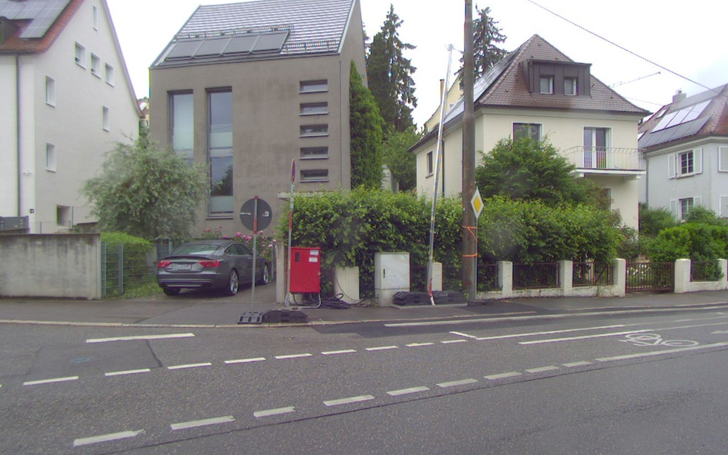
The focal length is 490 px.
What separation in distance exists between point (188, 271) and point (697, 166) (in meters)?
33.6

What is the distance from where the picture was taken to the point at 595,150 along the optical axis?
24.4 metres

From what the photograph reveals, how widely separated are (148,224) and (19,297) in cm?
463

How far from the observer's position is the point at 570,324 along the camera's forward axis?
920 cm

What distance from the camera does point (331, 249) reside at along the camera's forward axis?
11361 mm

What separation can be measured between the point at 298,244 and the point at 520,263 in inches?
279

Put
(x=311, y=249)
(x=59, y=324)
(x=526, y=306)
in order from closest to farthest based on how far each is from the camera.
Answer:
(x=59, y=324), (x=311, y=249), (x=526, y=306)

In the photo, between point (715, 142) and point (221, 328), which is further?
point (715, 142)

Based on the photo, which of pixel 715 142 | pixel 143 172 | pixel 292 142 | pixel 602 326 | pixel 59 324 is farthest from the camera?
pixel 715 142

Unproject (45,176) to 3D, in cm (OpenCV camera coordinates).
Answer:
(-1491, -229, 2247)

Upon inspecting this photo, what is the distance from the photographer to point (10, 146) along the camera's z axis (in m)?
21.6

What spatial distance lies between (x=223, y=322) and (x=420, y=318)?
362cm

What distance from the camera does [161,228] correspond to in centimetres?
1653

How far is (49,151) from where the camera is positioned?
907 inches

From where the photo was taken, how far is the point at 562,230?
1479 centimetres

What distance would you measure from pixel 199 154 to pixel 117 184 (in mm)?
4838

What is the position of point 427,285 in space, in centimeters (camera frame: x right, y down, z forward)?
(160, 140, 1223)

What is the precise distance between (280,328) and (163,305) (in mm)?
3323

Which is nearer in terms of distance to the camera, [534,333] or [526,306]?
[534,333]

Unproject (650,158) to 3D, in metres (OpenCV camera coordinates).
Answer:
(20.88, -4.83, 36.19)

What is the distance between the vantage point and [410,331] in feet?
27.3

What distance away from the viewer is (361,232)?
1171cm
